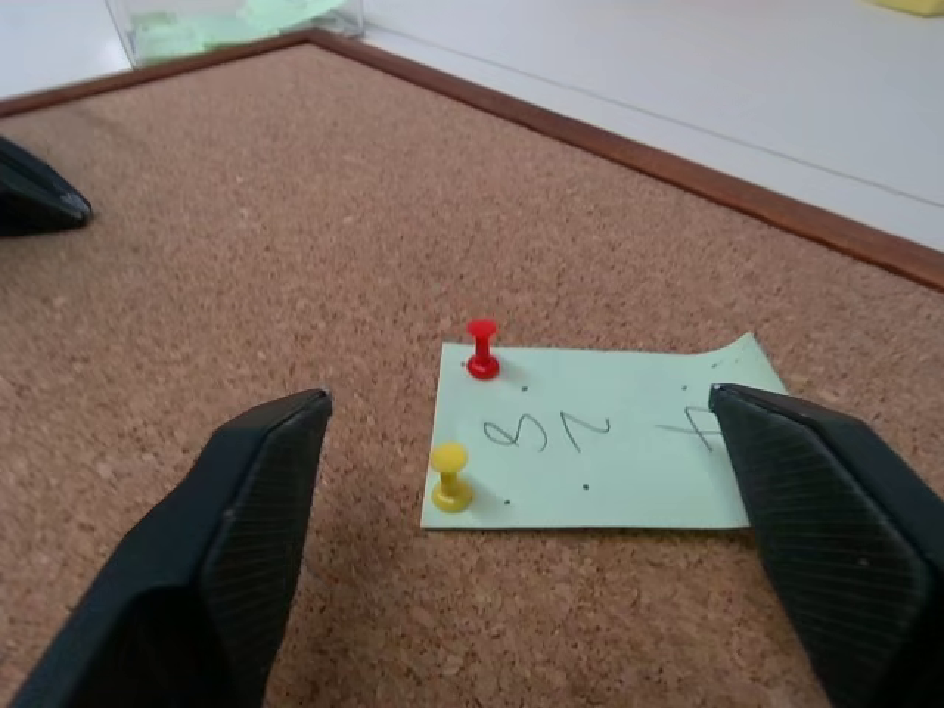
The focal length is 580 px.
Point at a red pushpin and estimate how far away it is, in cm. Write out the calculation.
Pixel: (481, 347)
Endpoints: (483, 319), (483, 379)
Span in pixels = 379 - 319 = 60 px
True span ≈ 1.4 cm
Distance = focal length × true span / span in pixels = 580 × 1.4 / 60 = 13.5 cm
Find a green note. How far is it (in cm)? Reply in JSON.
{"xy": [604, 435], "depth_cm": 12.1}
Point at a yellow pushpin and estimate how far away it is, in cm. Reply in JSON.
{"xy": [450, 477], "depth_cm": 10.4}
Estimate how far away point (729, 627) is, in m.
0.093
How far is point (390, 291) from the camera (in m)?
0.158
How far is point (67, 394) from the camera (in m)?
0.130
